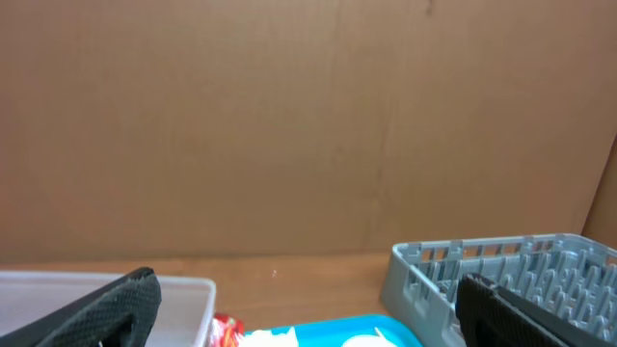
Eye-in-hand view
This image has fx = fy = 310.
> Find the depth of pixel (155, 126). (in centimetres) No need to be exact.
It's roughly 57 centimetres from the lens.
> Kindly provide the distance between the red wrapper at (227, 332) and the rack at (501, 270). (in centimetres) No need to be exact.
That's roughly 56 centimetres.
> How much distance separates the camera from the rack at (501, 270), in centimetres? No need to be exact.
It's about 65 centimetres away.
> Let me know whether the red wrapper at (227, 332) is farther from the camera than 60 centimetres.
No.
